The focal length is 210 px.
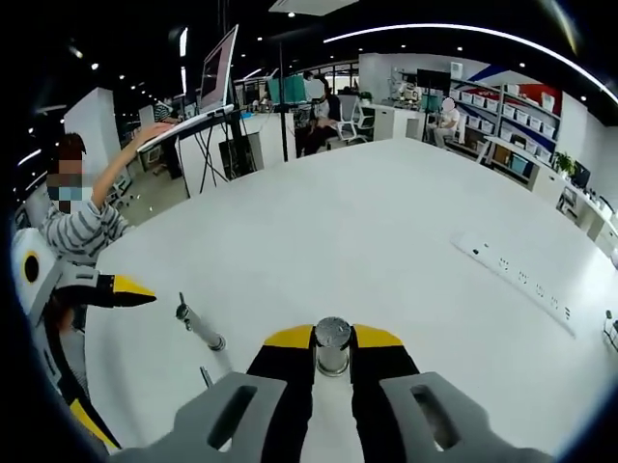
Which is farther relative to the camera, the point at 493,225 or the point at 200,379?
the point at 493,225

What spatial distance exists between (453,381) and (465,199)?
1.280ft

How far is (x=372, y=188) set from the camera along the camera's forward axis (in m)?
0.393

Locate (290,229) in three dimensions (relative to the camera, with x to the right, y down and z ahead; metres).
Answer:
(-0.045, -0.010, 0.296)

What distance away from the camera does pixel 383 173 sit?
46.0 cm

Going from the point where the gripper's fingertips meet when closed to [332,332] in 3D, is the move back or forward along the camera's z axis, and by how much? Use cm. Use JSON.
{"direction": "back", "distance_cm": 2.4}

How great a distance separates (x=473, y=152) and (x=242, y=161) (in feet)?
14.310

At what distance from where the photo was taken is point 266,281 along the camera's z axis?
0.732ft

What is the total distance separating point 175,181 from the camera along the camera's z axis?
2477 millimetres

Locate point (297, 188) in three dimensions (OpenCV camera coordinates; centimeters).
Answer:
(-4.6, -9.4, 39.7)

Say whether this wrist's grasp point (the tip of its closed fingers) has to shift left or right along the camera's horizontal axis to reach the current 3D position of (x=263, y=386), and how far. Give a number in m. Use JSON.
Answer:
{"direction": "left", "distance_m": 0.024}

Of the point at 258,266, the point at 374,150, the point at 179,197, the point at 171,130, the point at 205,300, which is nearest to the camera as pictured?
the point at 205,300

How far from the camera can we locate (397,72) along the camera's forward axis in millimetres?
3409

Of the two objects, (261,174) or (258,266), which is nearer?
(258,266)

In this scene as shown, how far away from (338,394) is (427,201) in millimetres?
358

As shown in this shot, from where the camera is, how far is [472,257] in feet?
0.780

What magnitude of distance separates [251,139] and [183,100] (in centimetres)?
268.0

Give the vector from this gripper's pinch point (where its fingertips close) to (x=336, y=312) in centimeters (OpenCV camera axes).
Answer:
(1.1, 1.4, 6.6)

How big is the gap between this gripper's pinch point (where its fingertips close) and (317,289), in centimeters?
8.9

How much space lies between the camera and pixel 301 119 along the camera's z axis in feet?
6.384

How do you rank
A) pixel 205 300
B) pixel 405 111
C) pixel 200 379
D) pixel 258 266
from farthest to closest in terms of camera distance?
1. pixel 405 111
2. pixel 258 266
3. pixel 205 300
4. pixel 200 379

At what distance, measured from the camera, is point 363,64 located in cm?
362.3

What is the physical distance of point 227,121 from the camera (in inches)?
20.63

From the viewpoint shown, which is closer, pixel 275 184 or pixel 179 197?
pixel 275 184

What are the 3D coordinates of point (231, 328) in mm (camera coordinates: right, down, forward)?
(-90, 93, 175)

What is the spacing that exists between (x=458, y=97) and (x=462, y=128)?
4.121 ft

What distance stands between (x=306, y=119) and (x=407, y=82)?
3.050 m
